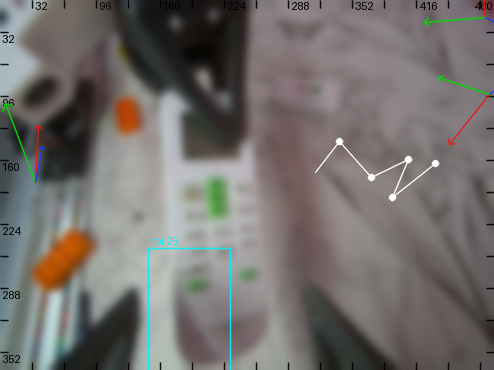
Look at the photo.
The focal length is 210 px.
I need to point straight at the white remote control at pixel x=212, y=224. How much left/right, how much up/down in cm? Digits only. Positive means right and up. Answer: [-0.4, 1.3]
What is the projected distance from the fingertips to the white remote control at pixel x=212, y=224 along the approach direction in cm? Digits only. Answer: 3.4
